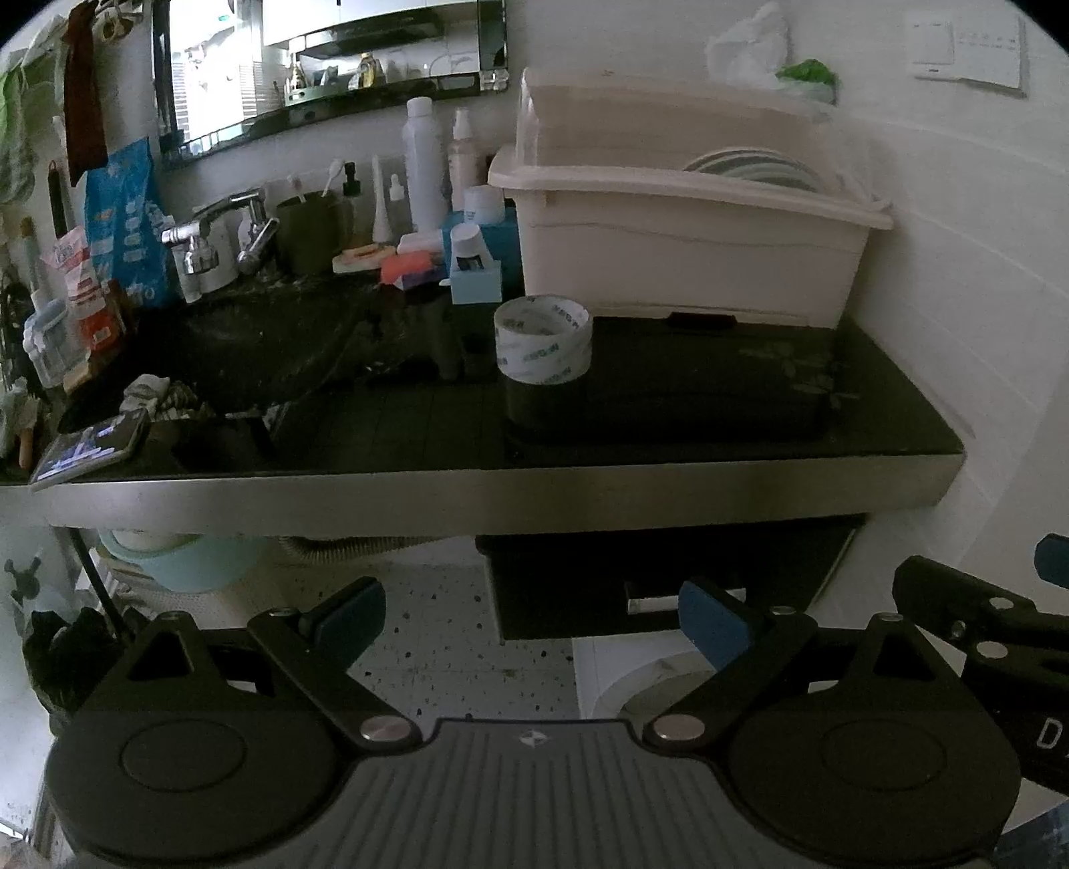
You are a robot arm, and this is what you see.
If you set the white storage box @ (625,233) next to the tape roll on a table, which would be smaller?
tape roll
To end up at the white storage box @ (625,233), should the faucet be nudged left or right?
right
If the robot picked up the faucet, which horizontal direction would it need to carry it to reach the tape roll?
right
